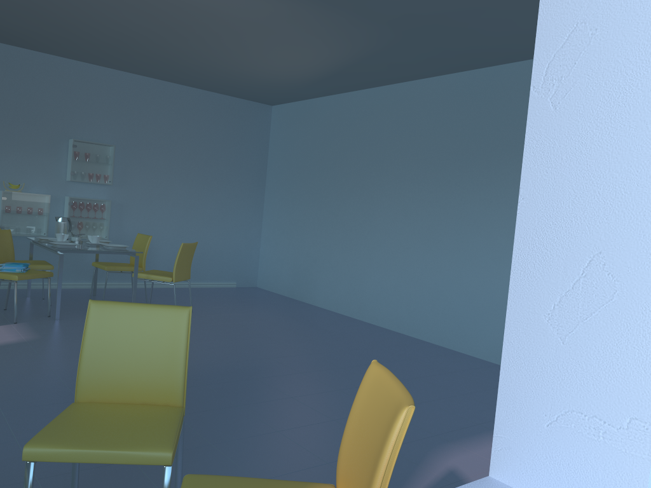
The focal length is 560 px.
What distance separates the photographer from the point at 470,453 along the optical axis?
2670 millimetres

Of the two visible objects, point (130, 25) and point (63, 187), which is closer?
point (130, 25)

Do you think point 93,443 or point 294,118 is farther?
point 294,118

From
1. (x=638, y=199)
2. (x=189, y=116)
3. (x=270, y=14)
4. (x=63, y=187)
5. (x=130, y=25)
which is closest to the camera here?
(x=638, y=199)

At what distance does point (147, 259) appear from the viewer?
6.83 m

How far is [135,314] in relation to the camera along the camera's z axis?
6.33 ft

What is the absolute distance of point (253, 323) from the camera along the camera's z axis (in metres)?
5.26

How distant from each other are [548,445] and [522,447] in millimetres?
39

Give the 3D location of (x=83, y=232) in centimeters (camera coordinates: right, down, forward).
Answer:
(-265, -12, 619)

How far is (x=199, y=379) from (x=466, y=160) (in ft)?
9.79

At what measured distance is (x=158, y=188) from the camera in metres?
6.83

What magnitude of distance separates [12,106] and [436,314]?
4.74m

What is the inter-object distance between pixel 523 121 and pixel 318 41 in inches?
71.2

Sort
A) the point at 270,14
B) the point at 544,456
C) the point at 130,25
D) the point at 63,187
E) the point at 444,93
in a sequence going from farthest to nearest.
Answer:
the point at 63,187, the point at 444,93, the point at 130,25, the point at 270,14, the point at 544,456

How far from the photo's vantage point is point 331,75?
5.79 m

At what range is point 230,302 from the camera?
20.7 ft

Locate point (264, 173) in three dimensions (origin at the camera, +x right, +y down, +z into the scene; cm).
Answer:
(-83, -96, 774)

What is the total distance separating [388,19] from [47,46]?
3645mm

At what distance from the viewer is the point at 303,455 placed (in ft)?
8.13

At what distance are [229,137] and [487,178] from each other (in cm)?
377

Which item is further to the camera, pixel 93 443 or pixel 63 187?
pixel 63 187

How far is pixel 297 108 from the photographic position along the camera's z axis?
23.7 feet

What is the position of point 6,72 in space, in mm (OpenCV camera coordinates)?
(-3241, -1748, 5731)
